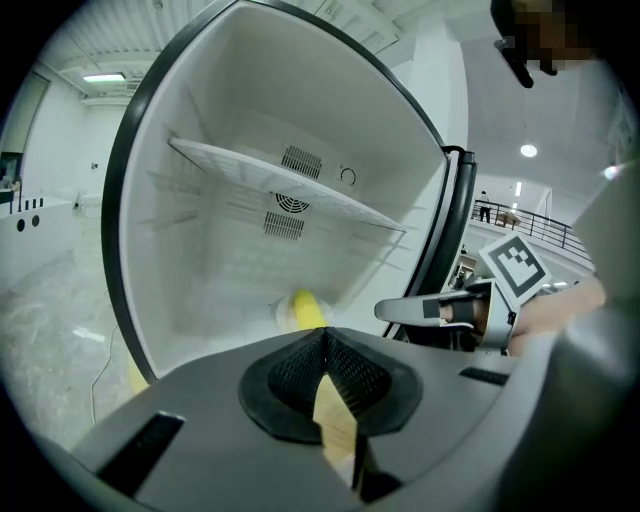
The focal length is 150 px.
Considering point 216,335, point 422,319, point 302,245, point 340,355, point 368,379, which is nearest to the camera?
point 368,379

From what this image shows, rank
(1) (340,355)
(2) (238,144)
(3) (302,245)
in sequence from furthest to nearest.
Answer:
(3) (302,245) → (2) (238,144) → (1) (340,355)

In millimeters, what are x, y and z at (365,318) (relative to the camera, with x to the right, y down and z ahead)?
(100, 144, 322)

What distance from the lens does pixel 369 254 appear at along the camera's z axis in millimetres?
340

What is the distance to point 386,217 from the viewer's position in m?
0.226

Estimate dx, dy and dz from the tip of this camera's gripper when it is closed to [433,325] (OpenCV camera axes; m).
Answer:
(0.102, 0.015, 0.011)

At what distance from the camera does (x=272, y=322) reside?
276 millimetres

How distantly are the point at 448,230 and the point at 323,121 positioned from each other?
308 mm

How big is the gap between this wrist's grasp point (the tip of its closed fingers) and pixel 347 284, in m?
0.282

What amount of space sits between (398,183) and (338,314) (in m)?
0.346

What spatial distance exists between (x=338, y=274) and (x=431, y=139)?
368mm

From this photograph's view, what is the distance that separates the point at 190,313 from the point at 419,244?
424 millimetres

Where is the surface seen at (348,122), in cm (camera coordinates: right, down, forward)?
(4.8, -24.0, 21.8)

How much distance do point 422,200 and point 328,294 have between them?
1.082 feet

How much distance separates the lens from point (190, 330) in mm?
177

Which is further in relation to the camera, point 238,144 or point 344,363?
point 238,144

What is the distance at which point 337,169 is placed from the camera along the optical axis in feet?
1.117

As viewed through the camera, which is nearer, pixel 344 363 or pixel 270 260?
pixel 344 363

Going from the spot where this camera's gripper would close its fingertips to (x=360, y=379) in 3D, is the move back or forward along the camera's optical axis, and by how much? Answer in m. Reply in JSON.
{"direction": "back", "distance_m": 0.040}

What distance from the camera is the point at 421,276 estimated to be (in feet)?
0.834

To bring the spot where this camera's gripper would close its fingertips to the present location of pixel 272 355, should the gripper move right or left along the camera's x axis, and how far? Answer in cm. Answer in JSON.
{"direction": "left", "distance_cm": 3.3}

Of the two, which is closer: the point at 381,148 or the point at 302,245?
the point at 381,148

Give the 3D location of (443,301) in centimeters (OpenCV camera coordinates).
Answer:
(12.0, 4.6, 12.2)

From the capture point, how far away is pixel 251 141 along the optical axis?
0.774ft

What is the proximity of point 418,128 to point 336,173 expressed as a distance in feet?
0.684

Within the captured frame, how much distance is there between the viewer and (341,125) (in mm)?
234

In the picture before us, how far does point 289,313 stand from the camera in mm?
320
